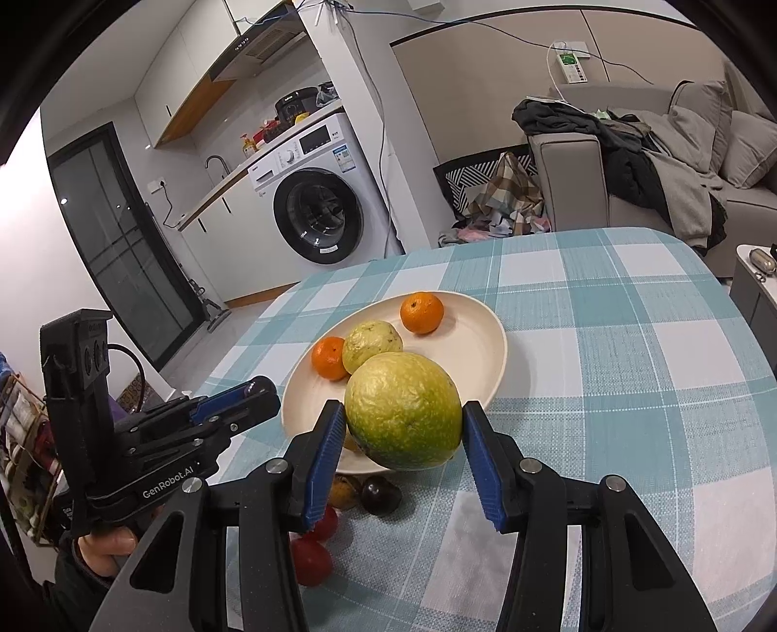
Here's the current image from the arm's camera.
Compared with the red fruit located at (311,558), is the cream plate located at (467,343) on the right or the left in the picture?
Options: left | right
right

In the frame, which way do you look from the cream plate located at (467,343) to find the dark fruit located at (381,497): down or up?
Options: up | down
down

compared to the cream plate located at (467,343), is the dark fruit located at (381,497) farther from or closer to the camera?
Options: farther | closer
closer

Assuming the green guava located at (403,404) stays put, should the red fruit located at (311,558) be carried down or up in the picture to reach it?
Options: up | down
up

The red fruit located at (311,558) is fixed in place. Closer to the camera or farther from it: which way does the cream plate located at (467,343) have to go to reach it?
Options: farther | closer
closer

